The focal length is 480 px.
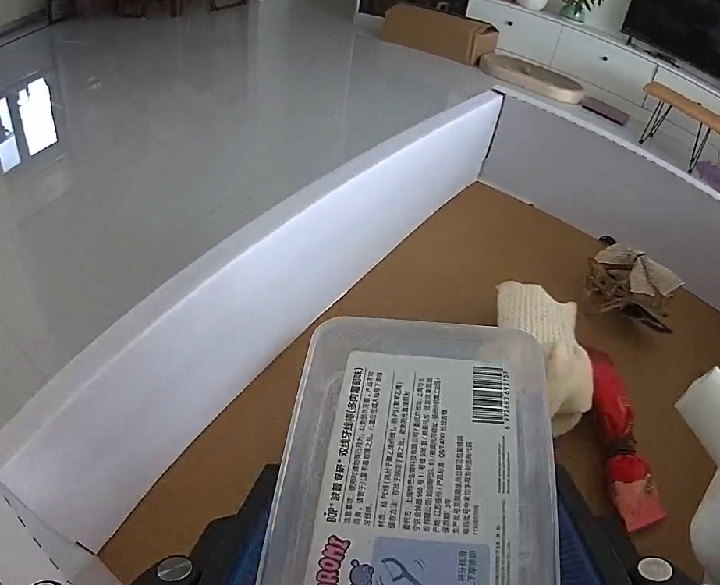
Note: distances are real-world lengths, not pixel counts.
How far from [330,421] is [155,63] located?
2.85m

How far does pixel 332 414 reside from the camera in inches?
4.18

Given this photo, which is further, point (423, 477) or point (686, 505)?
point (686, 505)

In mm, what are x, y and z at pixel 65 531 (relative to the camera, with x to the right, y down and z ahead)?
(-126, 93, 155)

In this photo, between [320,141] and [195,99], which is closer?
[320,141]

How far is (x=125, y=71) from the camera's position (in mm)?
2258

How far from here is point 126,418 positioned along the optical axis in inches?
6.94

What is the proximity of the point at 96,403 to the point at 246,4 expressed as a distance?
13.603 ft

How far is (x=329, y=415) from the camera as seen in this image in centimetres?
10.6

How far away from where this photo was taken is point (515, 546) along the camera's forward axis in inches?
3.15

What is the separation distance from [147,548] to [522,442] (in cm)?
18.1

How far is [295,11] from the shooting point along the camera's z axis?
126.15 inches

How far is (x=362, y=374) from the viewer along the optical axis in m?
0.11

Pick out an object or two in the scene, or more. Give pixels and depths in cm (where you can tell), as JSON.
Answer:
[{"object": "clear plastic case", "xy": [415, 505]}, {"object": "white-walled cardboard box", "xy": [235, 309], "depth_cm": 21.7}]

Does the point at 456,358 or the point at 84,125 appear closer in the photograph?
the point at 456,358

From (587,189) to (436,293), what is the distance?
162 mm

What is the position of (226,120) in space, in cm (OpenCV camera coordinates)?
(-54.2, -69.7, 180.2)

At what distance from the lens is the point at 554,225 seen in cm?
37.9
